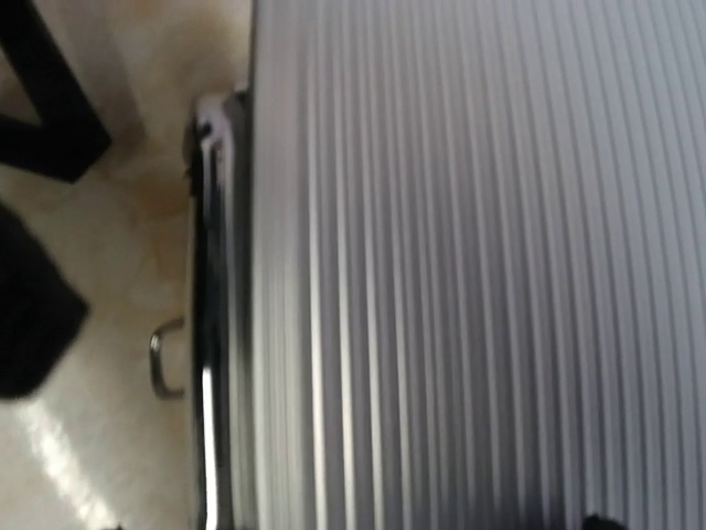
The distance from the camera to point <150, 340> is 5.8 inches.
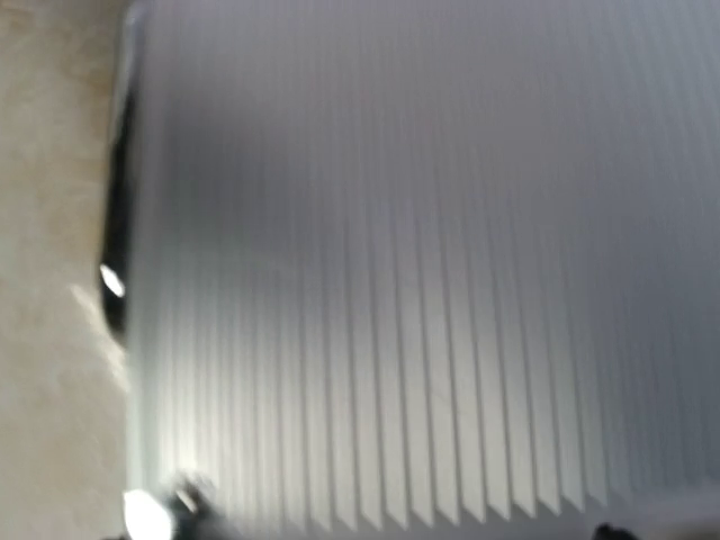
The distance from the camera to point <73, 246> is 7.5 inches.
